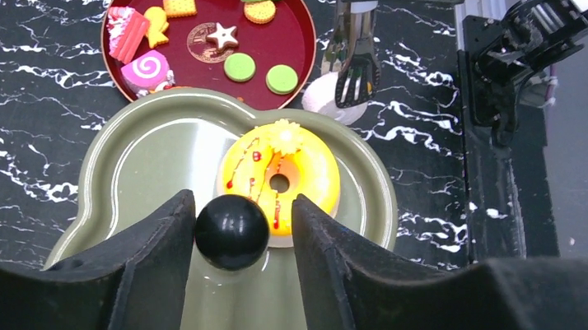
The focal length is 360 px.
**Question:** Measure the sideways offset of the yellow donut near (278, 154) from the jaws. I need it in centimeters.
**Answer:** right: 1.9 cm

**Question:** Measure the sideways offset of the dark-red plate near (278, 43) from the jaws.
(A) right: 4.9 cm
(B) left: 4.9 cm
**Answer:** A

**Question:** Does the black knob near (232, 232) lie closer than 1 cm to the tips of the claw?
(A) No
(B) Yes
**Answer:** A

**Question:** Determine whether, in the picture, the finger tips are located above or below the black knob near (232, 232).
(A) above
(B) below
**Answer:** A

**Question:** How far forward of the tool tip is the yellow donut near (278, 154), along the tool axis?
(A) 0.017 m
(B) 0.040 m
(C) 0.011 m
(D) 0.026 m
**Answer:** B

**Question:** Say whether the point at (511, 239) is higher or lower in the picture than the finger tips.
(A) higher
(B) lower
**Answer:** B

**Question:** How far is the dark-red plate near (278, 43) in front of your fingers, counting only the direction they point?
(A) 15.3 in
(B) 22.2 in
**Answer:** A

